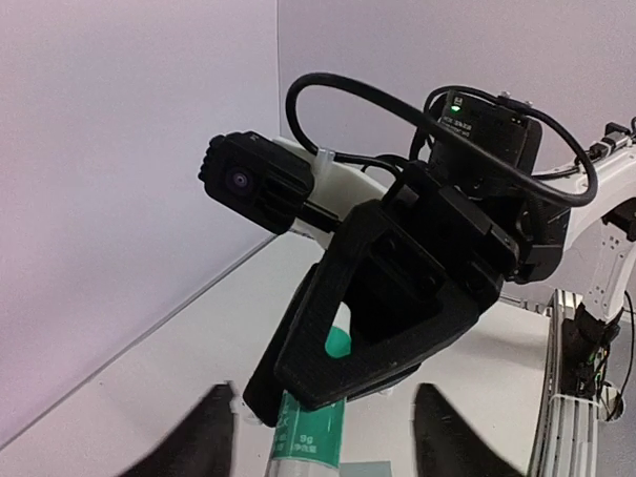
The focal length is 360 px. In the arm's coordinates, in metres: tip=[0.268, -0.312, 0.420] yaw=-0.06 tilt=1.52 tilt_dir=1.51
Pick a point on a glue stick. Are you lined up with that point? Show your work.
Glue stick: at (312, 437)
Where the gripper would land if it went straight down: (325, 403)
Offset right in the image ≈ -0.003 m
Offset up in the image ≈ -0.012 m
Image right, in the arm's axes = (cos(yaw), sin(yaw)) = (cos(-0.06), sin(-0.06)) = (0.998, -0.060)
Image up, in the arm's axes = (-sin(yaw), cos(yaw)) = (0.060, 0.998)
Move = offset right × image right + offset up × image up = -0.003 × (0.998, -0.060) + (-0.012) × (0.060, 0.998) = (-0.004, -0.012) m
Goal = tip + move = (0.268, -0.312) + (-0.004, -0.012) = (0.264, -0.324) m
Length of the move = √((-0.004)² + (-0.012)²) = 0.013 m
Lined up (within 0.02 m)? 0.013 < 0.02, so yes
